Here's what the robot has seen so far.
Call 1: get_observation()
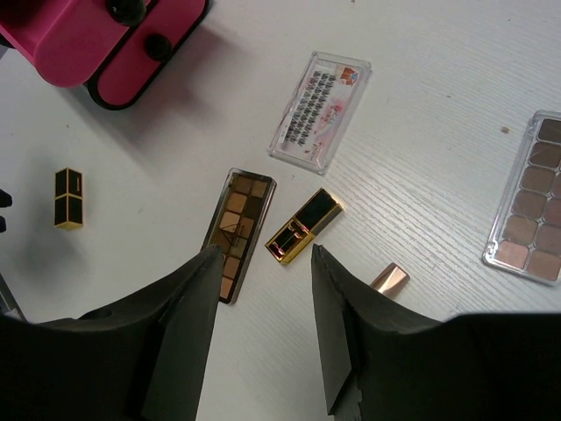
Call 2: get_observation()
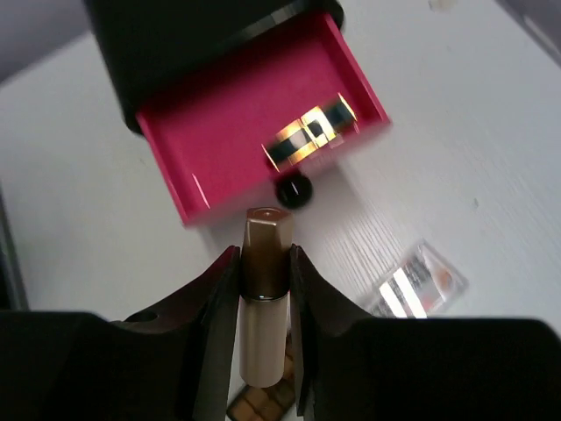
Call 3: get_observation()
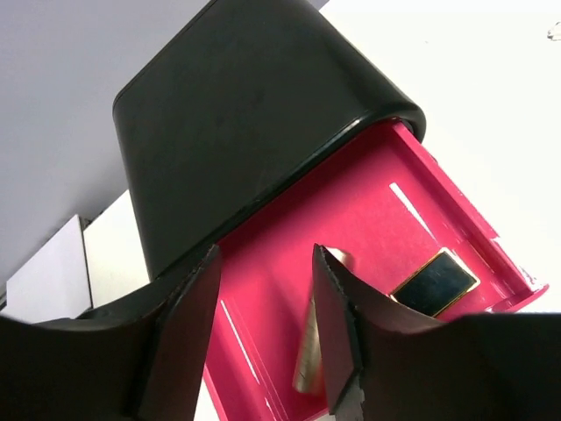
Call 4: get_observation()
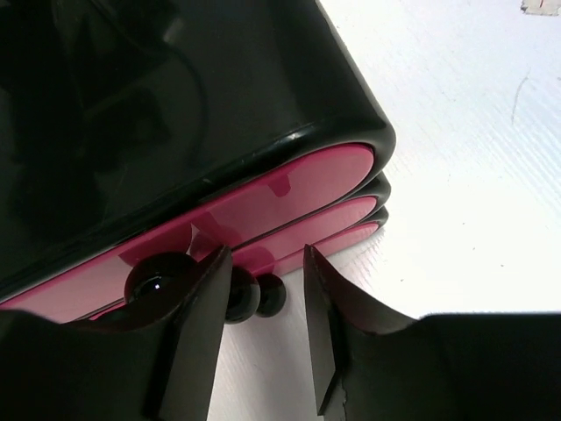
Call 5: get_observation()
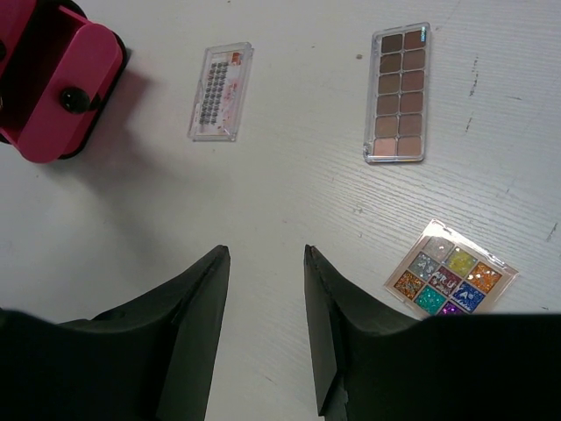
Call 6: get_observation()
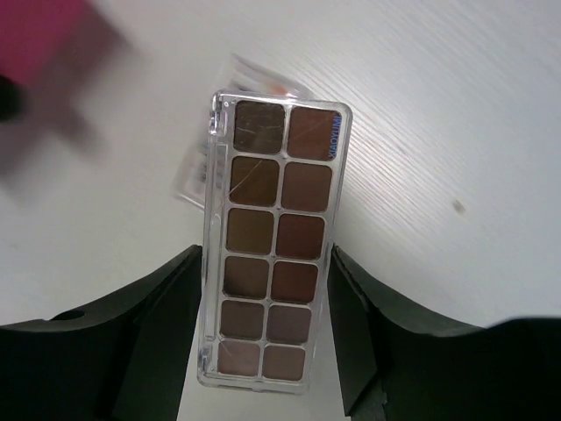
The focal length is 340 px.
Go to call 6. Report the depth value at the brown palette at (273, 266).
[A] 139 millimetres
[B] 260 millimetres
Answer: A
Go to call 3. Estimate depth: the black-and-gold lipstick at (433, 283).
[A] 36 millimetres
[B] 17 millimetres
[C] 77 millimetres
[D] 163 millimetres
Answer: D
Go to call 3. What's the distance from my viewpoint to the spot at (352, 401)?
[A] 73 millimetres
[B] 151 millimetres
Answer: A
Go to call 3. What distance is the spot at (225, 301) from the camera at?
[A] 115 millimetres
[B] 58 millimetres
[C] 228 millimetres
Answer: C
